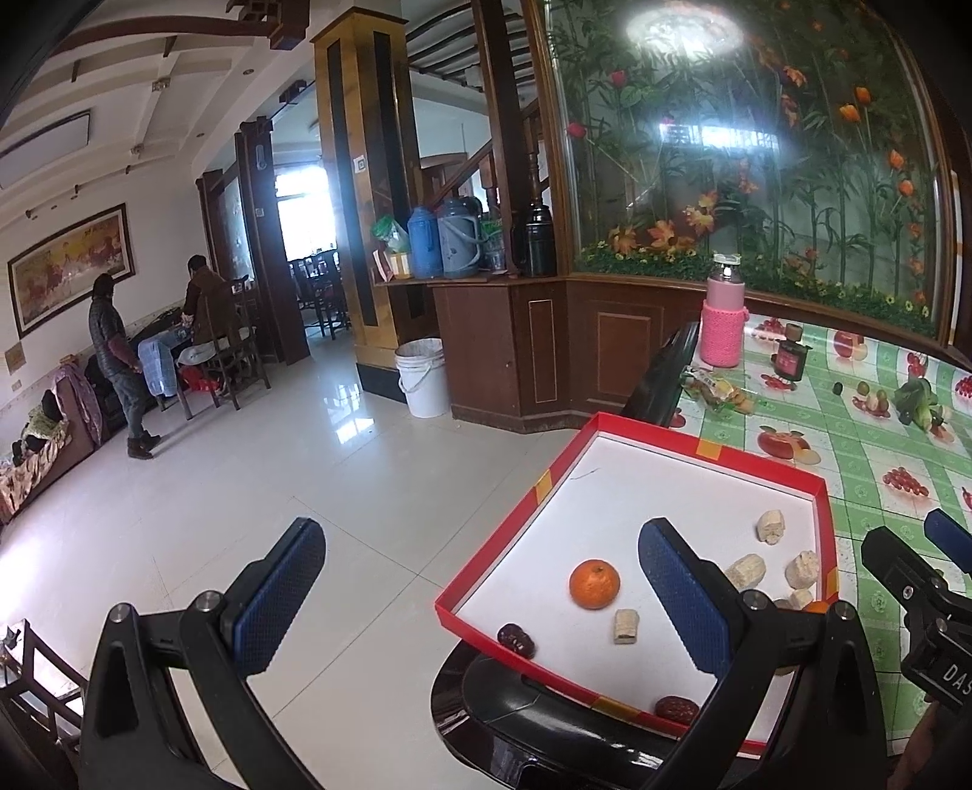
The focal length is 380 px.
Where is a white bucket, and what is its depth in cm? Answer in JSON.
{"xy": [420, 360], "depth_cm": 190.1}
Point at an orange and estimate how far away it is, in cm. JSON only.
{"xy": [595, 583], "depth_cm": 20.4}
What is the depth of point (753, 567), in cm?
19.3
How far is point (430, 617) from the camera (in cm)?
98.0
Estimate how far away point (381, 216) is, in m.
1.774
